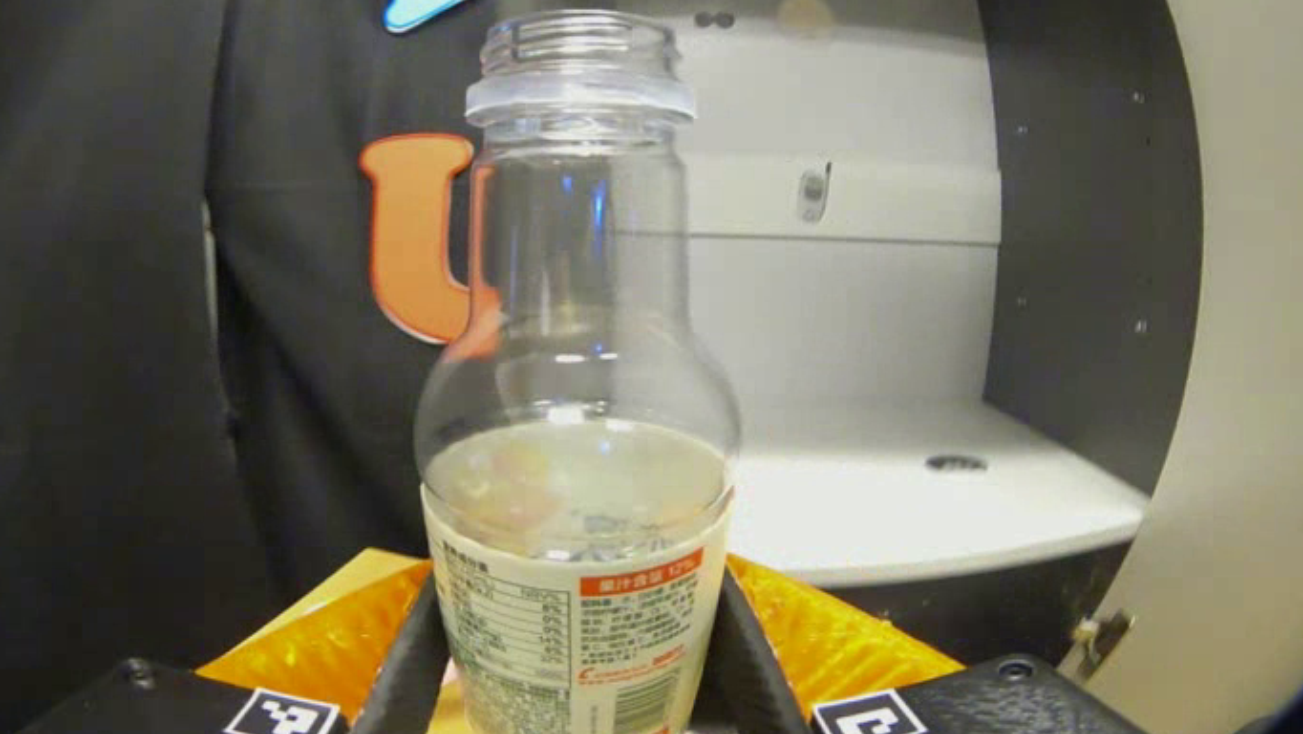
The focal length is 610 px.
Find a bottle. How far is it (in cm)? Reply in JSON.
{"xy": [579, 408], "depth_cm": 9.7}
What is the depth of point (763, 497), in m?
0.33
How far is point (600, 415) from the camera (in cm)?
9.7
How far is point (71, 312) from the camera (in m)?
0.55
